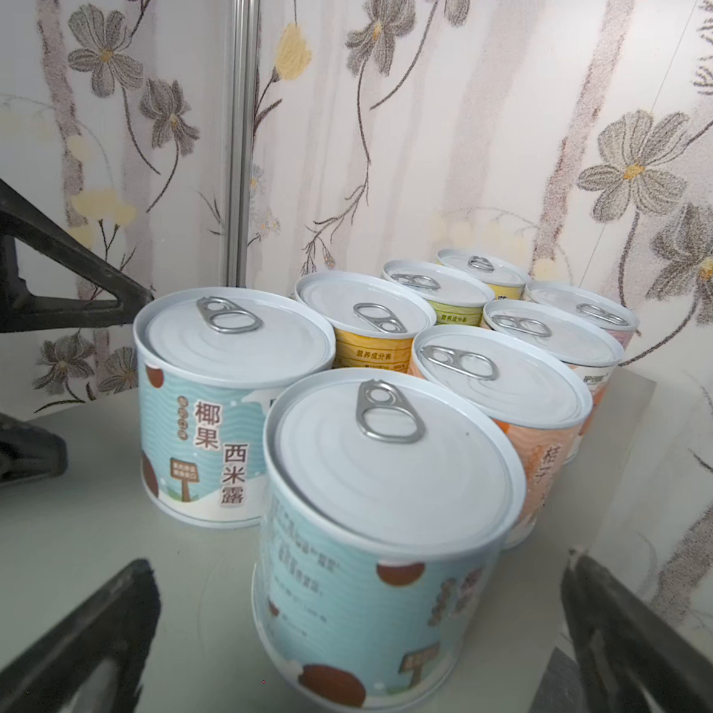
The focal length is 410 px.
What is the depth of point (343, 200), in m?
0.645
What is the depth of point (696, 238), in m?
0.390
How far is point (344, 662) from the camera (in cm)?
10.4
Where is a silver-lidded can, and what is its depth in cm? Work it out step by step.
Location: (228, 344)
Endpoints: (231, 288), (245, 526)
Size in the image = √((245 - 231)² + (526 - 288)²) = 238 px
Physical size ≈ 9.5 cm
Depth = focal length · physical size / size in the image = 410 · 9.5 / 238 = 16.4 cm
